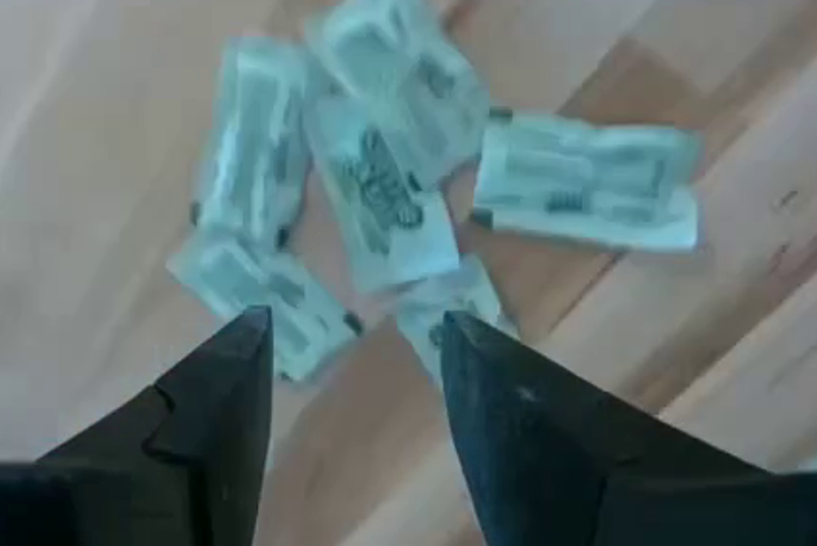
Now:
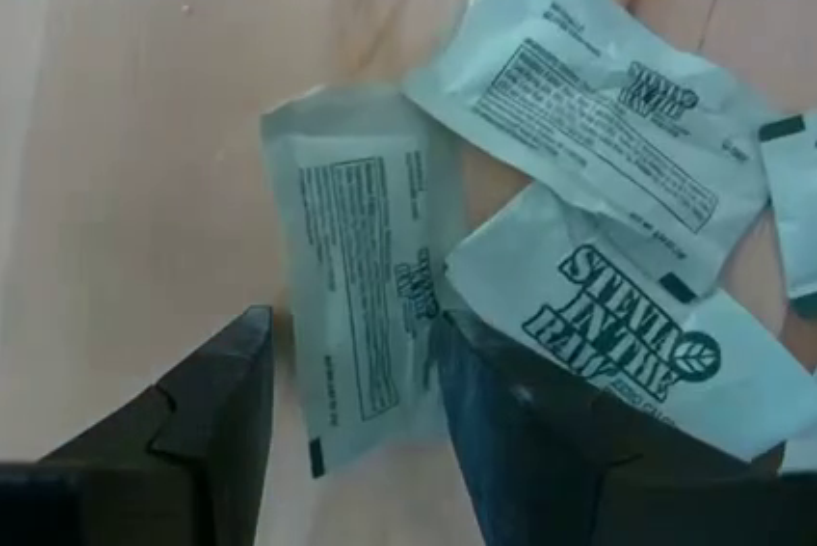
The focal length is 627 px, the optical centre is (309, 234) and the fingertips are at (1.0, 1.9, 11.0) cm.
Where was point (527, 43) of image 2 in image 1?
[373, 24]
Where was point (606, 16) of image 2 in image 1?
[418, 24]
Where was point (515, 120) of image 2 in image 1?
[355, 65]
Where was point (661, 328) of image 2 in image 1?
[398, 192]
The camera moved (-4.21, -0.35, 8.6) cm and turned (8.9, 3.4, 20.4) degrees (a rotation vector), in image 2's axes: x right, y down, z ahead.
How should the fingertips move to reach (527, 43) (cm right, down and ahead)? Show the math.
Same point in image 1: (373, 24)
Lens distortion: small
Without the rotation = (373, 24) rotated by (-8.9, -3.4, -20.4) degrees = (277, 124)
Shift in x = 277 - 527 = -250 px
Pixels from centre = 277 - 309 = -32 px
Depth = (focal length · move right - pixels from centre · move ahead) / shift = (627 · (-4.21) - (-32) · 8.6) / (-250) = (-2639.67 - (-275.2)) / (-250) = -2364.47 / (-250) = 9.5 cm
Right of the camera = (x - centre x) · depth / focal length = (527 - 309) · 9.5 / 627 = 3.3 cm
Down from the camera = (y - centre y) · depth / focal length = (43 - 234) · 9.5 / 627 = -2.9 cm
Offset = (right, down, depth) - fingertips = (3.3, -2.9, 9.5) - (1.0, 1.9, 11.0) = (2.3, -4.8, -1.5) cm
Between the fingers? no
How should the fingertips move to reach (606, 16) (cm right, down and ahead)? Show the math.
Same point in image 1: (418, 24)
Lens distortion: small
Without the rotation = (418, 24) rotated by (-8.9, -3.4, -20.4) degrees = (318, 110)
Shift in x = 318 - 606 = -288 px
Pixels from centre = 318 - 309 = 9 px
Depth = (focal length · move right - pixels from centre · move ahead) / shift = (627 · (-4.21) - 9 · 8.6) / (-288) = (-2639.67 - 77.4) / (-288) = -2717.07 / (-288) = 9.4 cm
Right of the camera = (x - centre x) · depth / focal length = (606 - 309) · 9.4 / 627 = 4.5 cm
Down from the camera = (y - centre y) · depth / focal length = (16 - 234) · 9.4 / 627 = -3.3 cm
Offset = (right, down, depth) - fingertips = (4.5, -3.3, 9.4) - (1.0, 1.9, 11.0) = (3.5, -5.2, -1.6) cm
Between the fingers? no
